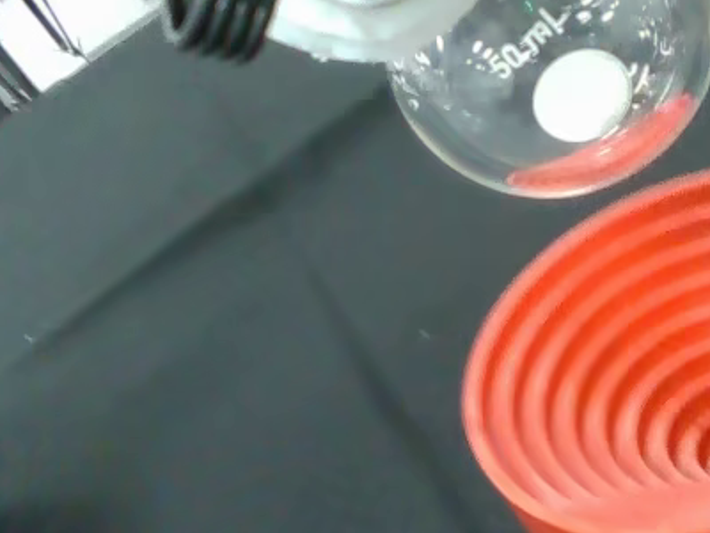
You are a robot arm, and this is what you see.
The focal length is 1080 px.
* **the surface at x=316, y=134 distance from lens:** 472 mm
* **the surface at x=652, y=414 distance from lens:** 232 mm
* **the surface at x=684, y=395 distance from lens:** 232 mm
